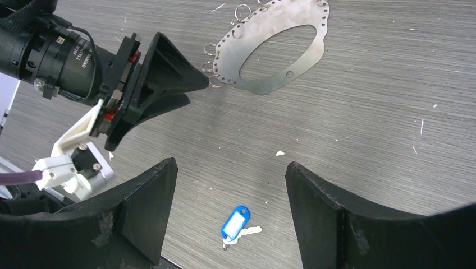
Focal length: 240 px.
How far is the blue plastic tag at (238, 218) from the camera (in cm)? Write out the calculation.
True span ≈ 4.8 cm
Edges: (225, 238), (246, 207)
Span in the image = √((246 - 225)² + (238 - 207)²) = 37 px
Distance = focal length × true span / span in the image = 240 × 4.8 / 37 = 31.1 cm
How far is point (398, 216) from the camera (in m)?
0.064
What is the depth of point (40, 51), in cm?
19.3
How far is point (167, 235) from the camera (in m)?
0.343
